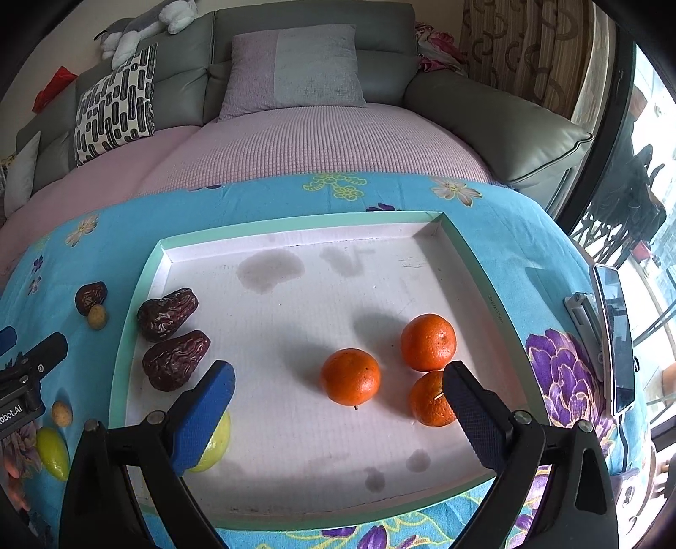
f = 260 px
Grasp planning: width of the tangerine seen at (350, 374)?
That'd be about 1.4 inches.
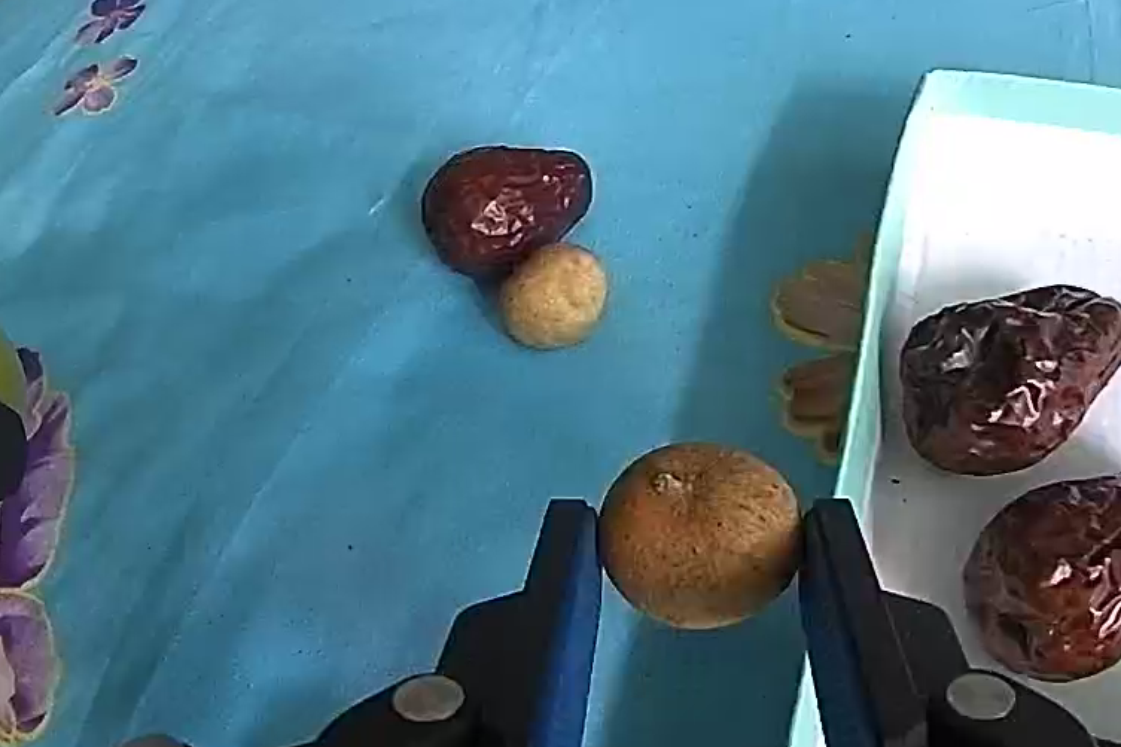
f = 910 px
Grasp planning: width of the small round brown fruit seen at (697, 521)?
That'd be about 1.0 inches.
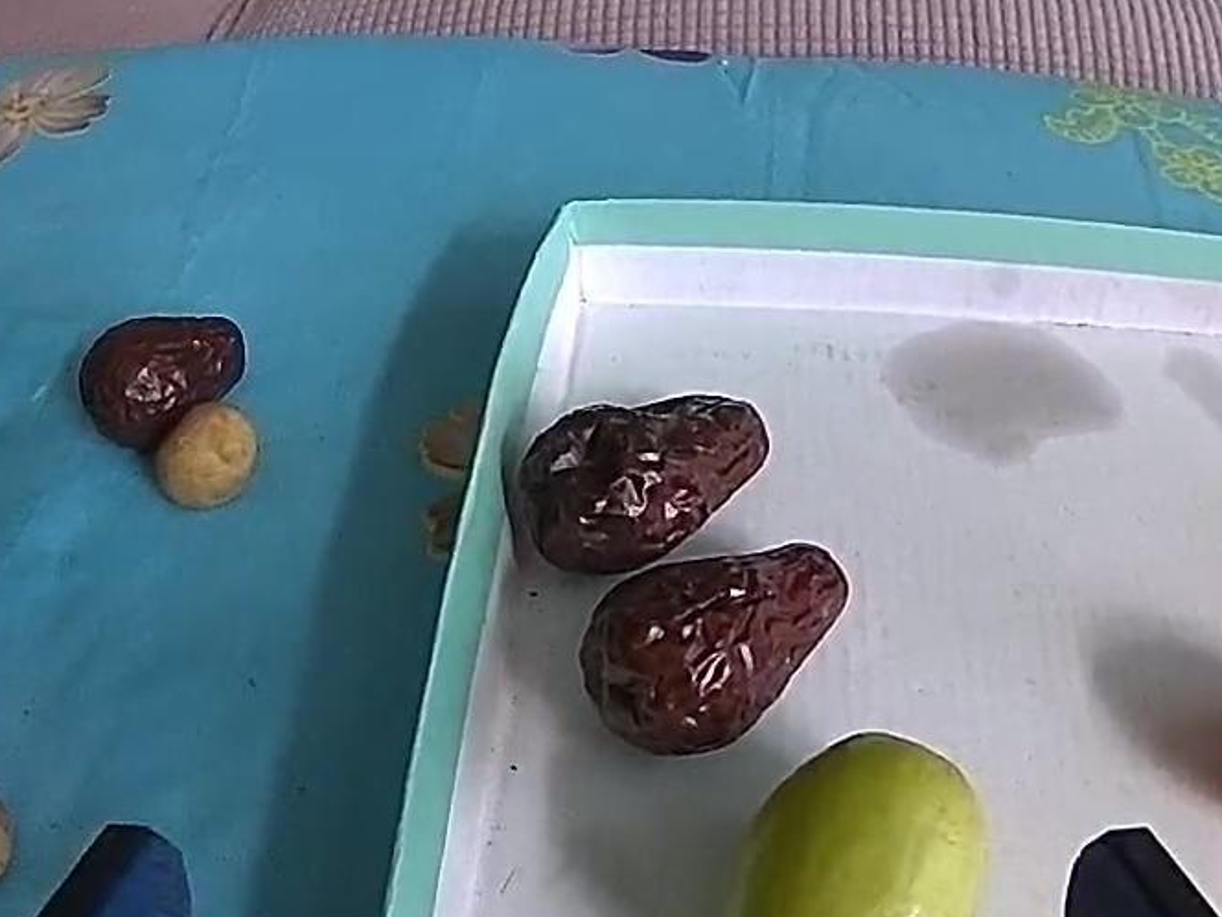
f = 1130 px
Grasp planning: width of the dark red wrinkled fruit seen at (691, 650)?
That'd be about 1.3 inches.
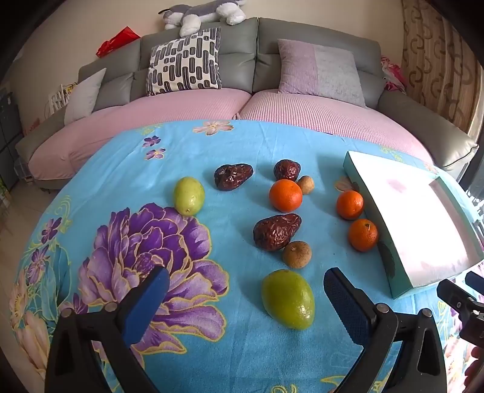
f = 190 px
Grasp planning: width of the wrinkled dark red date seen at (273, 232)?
That'd be about 1.2 inches.
